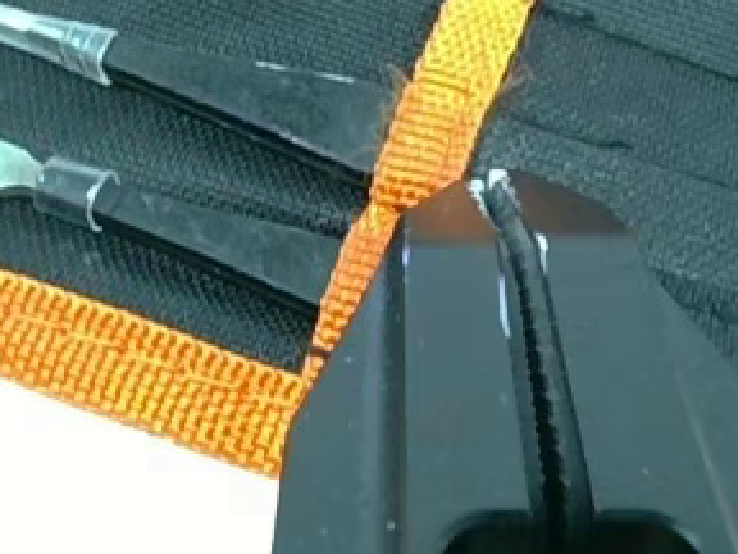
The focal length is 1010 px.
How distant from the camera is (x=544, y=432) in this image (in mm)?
65

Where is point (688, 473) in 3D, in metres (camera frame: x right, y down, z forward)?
(0.019, 0.012, 0.062)

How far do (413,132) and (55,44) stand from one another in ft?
0.14

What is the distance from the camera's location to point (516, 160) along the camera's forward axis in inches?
4.36

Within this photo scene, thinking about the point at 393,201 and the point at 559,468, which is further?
the point at 393,201

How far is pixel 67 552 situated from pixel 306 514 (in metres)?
0.05

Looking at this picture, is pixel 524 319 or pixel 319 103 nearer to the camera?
pixel 524 319

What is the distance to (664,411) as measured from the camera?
0.07 m

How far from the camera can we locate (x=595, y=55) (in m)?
0.12

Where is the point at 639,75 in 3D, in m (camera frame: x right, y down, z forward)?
(0.032, -0.024, 0.115)

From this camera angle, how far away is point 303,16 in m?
0.12

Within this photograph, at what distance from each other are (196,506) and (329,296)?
0.02m

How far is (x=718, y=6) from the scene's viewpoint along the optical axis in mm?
117

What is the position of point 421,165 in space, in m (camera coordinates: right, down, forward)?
(0.006, -0.012, 0.106)

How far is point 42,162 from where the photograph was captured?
109 millimetres

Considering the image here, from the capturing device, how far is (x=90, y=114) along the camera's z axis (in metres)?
0.11

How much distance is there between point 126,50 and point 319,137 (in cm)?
2.6

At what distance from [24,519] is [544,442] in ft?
0.20

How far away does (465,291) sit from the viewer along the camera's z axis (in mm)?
71

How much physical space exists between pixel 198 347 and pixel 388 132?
0.03 metres

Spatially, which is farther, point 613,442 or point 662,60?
point 662,60
